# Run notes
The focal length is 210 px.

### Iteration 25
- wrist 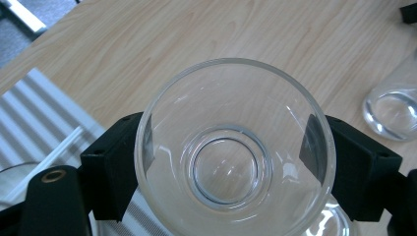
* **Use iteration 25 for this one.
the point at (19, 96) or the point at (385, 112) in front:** The point at (385, 112)

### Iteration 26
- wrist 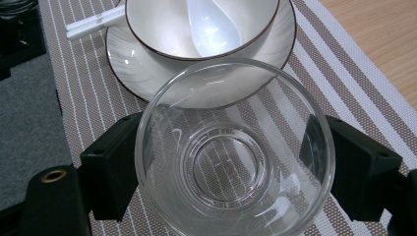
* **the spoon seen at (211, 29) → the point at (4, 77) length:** 132cm
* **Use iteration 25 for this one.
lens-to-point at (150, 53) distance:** 30cm
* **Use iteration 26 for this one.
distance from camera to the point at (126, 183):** 8cm
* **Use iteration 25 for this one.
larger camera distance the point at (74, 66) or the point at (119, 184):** The point at (74, 66)
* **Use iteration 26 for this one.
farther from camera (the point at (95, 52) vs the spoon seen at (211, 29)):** The point at (95, 52)
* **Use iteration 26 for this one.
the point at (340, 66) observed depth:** 21cm
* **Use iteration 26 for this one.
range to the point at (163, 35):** 19cm
